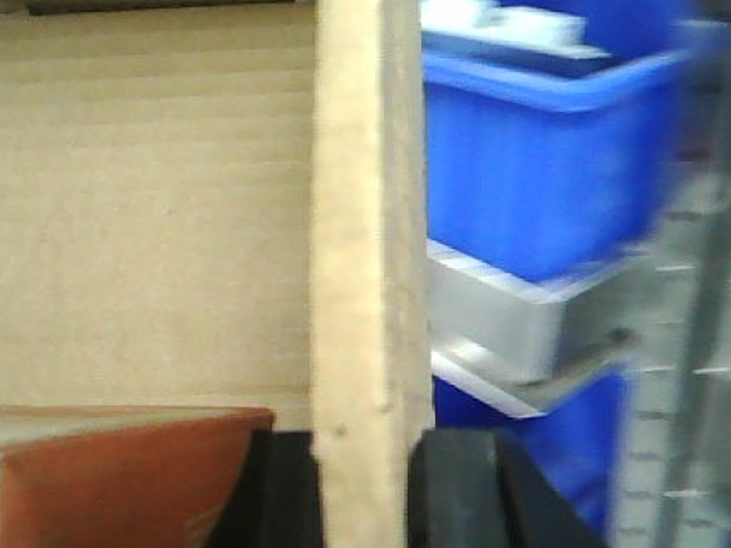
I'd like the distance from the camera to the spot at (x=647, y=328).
57.3 cm
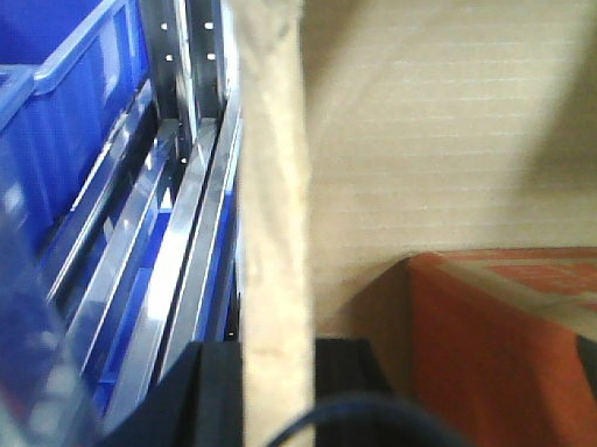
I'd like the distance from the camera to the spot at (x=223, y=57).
82.0 cm
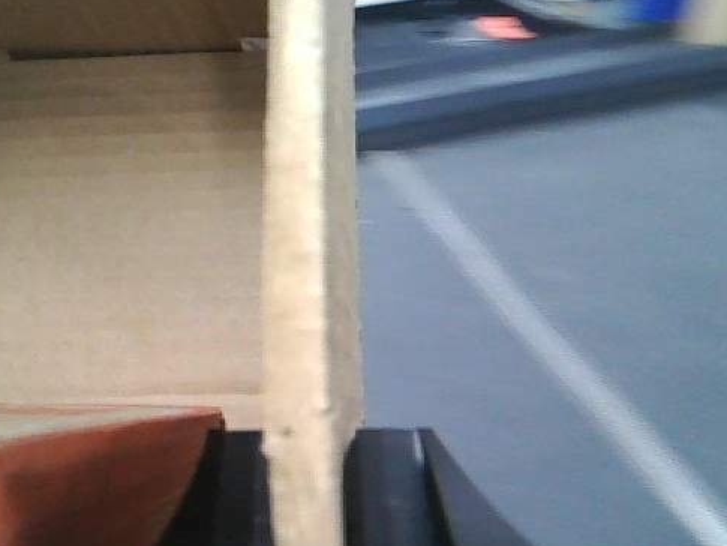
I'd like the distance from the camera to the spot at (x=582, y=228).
93.5 cm
